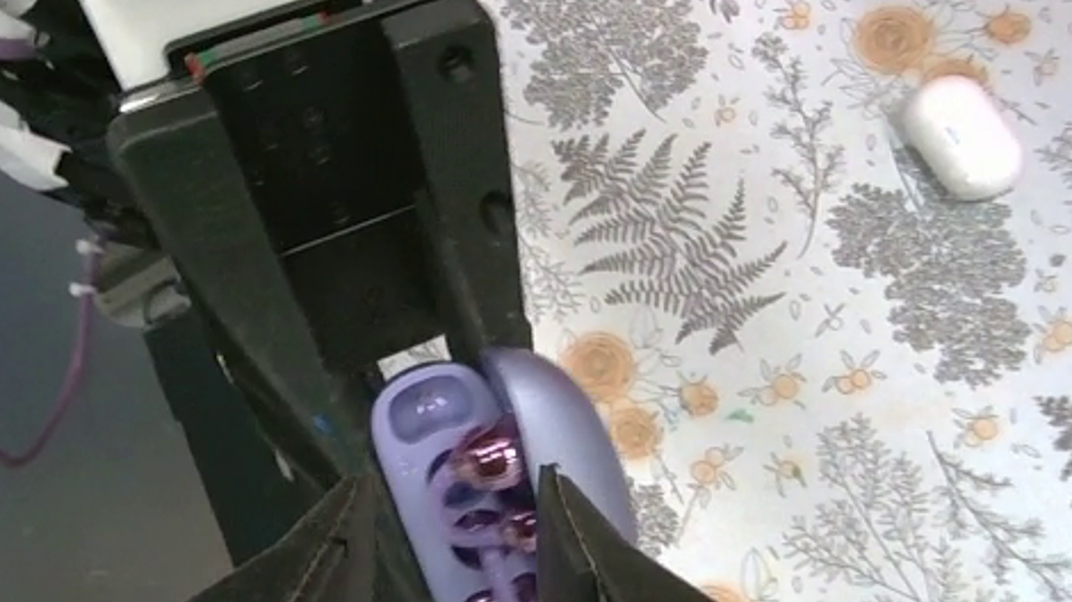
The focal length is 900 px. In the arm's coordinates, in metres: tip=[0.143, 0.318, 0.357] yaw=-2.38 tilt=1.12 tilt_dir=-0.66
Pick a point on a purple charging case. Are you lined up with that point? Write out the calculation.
Purple charging case: pixel (429, 407)
Going straight down, the gripper lands at: (510, 509)
Error right in the image ~ -0.018 m
Error up in the image ~ 0.022 m
Image right, in the arm's axes = (cos(yaw), sin(yaw)) = (cos(-2.38), sin(-2.38)) = (-0.724, -0.690)
Image up, in the arm's axes = (-sin(yaw), cos(yaw)) = (0.690, -0.724)
Move = error right * image right + error up * image up = -0.018 * (-0.724, -0.690) + 0.022 * (0.690, -0.724) = (0.028, -0.004) m
New position = tip + move = (0.143, 0.318) + (0.028, -0.004) = (0.171, 0.314) m
Distance to move = sqrt(0.028**2 + (-0.004)**2) = 0.028 m
Lined up (within 0.02 m)? 0.028 >= 0.02, so no
